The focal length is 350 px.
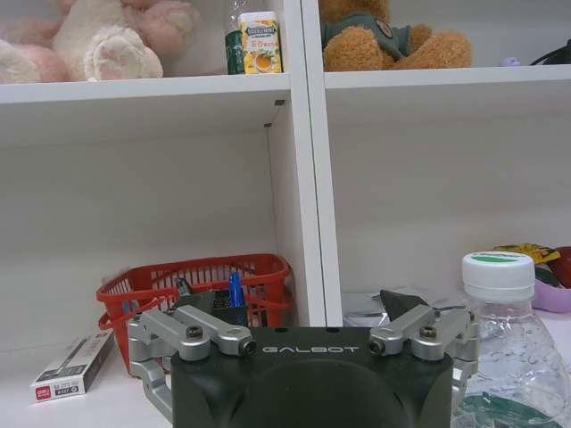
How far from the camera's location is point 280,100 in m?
0.41

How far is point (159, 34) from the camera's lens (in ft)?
1.47

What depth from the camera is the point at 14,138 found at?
478 mm

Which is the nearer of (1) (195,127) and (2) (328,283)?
(2) (328,283)

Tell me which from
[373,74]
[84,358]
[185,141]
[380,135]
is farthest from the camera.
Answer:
[380,135]

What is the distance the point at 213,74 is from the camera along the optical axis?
21.51 inches

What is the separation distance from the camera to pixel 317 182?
1.247 feet

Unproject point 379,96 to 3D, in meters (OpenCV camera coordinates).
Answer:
(0.120, -0.148, 0.429)

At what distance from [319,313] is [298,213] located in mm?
114

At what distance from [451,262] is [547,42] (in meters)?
0.47

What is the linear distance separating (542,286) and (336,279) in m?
0.34

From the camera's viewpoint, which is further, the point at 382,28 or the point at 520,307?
the point at 382,28

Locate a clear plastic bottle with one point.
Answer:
[508, 343]

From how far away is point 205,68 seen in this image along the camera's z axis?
1.896ft

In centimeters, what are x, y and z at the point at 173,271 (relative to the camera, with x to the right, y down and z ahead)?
(-18.1, 9.2, 58.1)

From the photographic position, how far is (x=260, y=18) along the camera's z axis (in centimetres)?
39.1

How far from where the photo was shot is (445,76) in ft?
1.30

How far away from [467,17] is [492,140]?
9.31 inches
